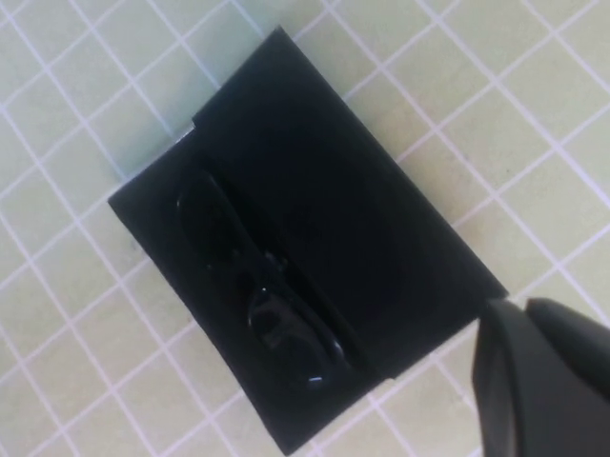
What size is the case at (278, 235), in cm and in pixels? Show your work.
Real size ≈ 16.7 cm
Opposite edges: (189, 132), (398, 375)
Size in the image = sqrt((398 - 189)^2 + (375 - 132)^2) = 321 px
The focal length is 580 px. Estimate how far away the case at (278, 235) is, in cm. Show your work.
Distance from the camera = focal length * real size / size in the image = 580 * 16.7 / 321 = 30.2 cm
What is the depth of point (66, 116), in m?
0.361
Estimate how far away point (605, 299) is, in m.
0.294
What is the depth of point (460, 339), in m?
0.310
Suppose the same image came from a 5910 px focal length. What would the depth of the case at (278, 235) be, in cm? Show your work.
Distance from the camera = focal length * real size / size in the image = 5910 * 16.7 / 321 = 307.5 cm
